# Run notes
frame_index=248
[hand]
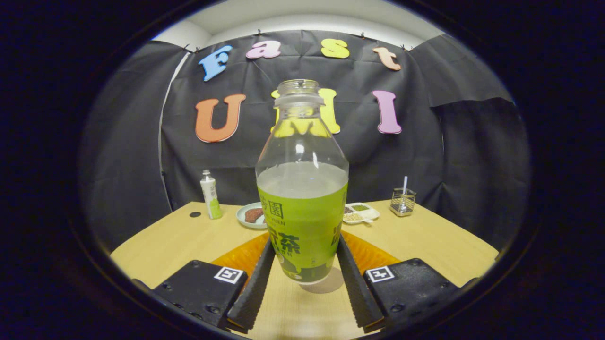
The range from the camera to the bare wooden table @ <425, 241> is 29 centimetres.
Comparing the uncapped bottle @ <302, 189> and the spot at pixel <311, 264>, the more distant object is the spot at pixel <311, 264>.
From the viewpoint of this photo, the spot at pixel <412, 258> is 24 centimetres away.
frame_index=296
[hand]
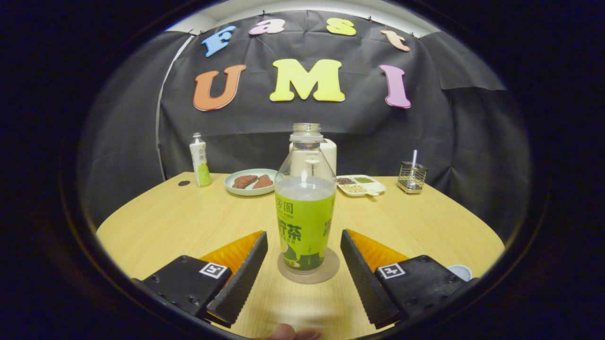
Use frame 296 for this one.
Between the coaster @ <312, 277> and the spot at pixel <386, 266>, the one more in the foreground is the spot at pixel <386, 266>.
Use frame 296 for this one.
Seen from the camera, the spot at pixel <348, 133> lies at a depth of 64 centimetres.
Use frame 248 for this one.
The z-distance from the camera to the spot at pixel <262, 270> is 8 centimetres.
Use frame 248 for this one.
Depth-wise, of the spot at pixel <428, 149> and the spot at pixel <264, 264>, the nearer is the spot at pixel <264, 264>.
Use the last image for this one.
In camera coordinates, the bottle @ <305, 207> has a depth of 13 centimetres.
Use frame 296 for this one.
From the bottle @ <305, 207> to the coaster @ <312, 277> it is 14 centimetres.
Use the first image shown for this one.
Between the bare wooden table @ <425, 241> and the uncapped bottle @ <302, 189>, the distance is 46 centimetres.
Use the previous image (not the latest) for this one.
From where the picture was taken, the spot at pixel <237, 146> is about 68 centimetres away.
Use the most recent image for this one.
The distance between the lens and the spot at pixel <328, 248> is 23 centimetres.
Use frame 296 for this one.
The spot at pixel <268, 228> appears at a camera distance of 28 centimetres.
